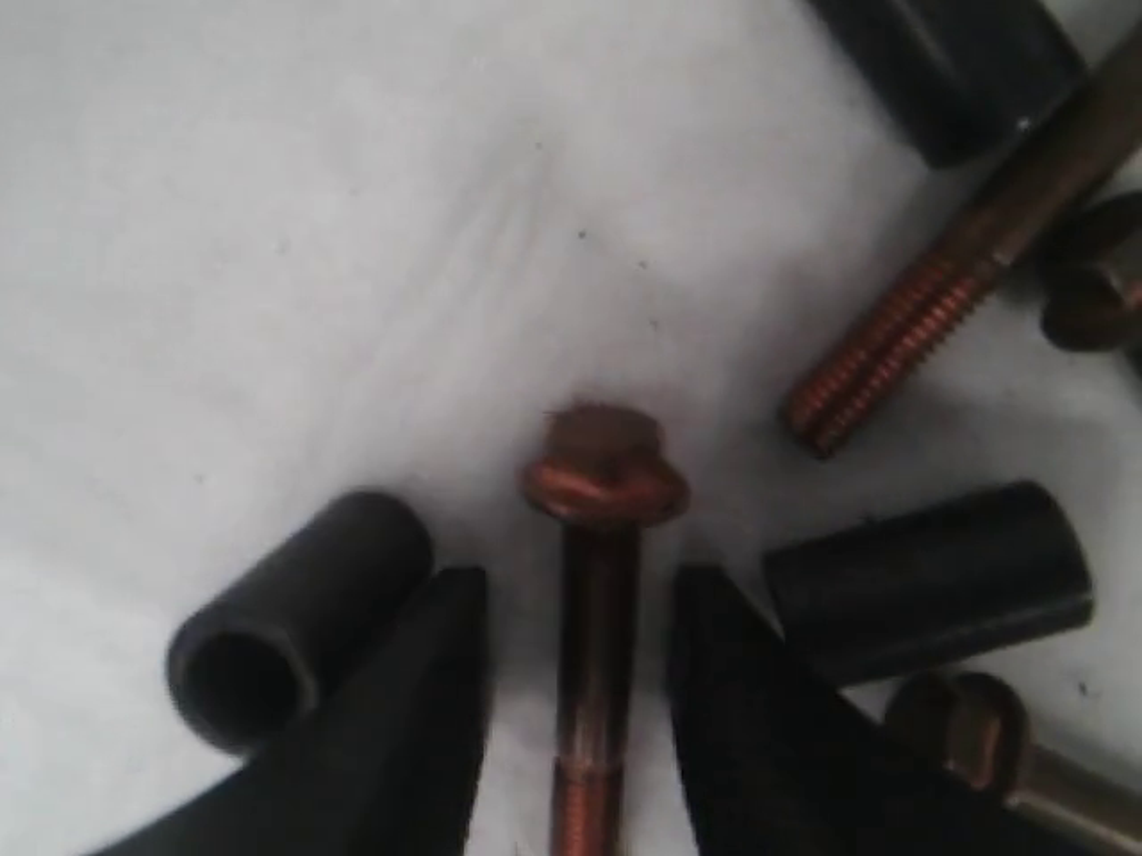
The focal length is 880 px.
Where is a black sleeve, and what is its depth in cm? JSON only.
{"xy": [293, 616], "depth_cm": 8.8}
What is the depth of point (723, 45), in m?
0.104
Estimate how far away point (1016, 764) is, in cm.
10.2
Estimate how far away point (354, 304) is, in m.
0.113
